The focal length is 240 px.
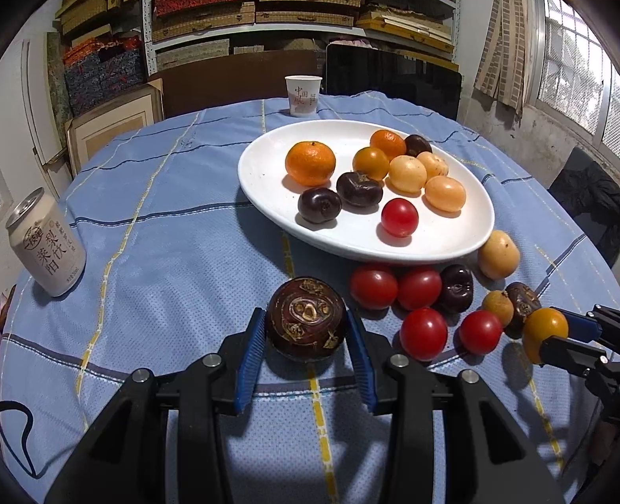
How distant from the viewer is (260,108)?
1.566ft

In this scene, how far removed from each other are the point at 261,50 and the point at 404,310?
139.5 centimetres

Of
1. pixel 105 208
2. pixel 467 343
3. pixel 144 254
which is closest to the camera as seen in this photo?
pixel 467 343

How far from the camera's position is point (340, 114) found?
0.46m

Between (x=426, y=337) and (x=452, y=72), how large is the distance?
181.9 cm

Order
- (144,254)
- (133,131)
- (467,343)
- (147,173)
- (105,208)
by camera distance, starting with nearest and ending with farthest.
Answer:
(467,343)
(144,254)
(105,208)
(147,173)
(133,131)

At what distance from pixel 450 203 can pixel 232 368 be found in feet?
0.74

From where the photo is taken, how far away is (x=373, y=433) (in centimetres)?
9.8

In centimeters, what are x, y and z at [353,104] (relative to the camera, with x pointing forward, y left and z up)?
(52.9, -11.2, 37.4)

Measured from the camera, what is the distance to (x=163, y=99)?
901 mm

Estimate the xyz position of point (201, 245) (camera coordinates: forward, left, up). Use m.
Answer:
(0.184, 0.088, 0.005)

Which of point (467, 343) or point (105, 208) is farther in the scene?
point (105, 208)

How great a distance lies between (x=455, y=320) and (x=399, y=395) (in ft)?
0.36

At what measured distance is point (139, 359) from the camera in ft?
0.38

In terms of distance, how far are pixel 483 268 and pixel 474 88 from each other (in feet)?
5.86

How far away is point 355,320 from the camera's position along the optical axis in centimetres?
10.8

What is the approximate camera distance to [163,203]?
224 millimetres

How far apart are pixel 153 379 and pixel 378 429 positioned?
0.11m

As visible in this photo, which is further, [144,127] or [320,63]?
[320,63]

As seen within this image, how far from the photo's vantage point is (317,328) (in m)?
0.10

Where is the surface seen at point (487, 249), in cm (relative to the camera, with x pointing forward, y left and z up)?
(15.9, -14.5, 0.2)

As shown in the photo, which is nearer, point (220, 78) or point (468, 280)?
point (468, 280)

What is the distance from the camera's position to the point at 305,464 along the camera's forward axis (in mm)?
86
